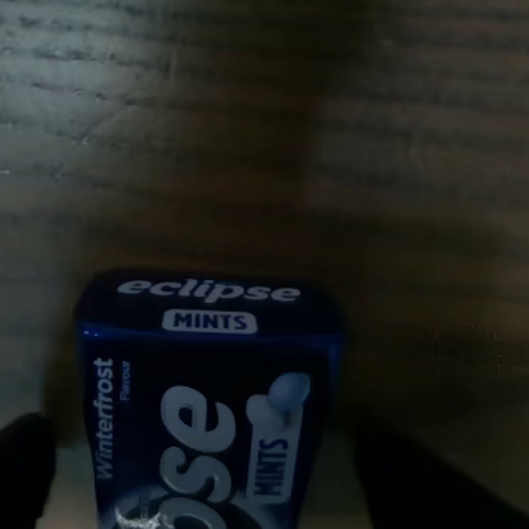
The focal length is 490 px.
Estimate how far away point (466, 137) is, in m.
0.080
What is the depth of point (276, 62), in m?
0.077
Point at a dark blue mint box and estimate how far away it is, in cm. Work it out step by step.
Pixel: (209, 351)
Edge pixels: (84, 400), (330, 400)
Span in the image = 330 - 84 = 246 px
Real span ~ 3.5 cm
Distance = focal length * real span / span in the image = 490 * 3.5 / 246 = 7.0 cm
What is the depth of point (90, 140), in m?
0.081
